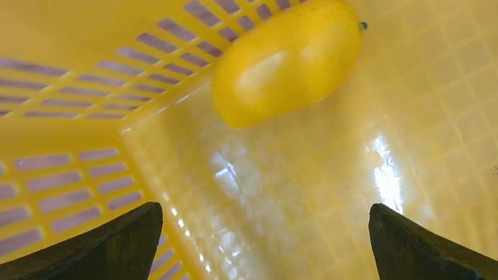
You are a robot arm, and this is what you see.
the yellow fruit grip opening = 6 cm
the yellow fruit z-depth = 23 cm
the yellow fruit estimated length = 12 cm
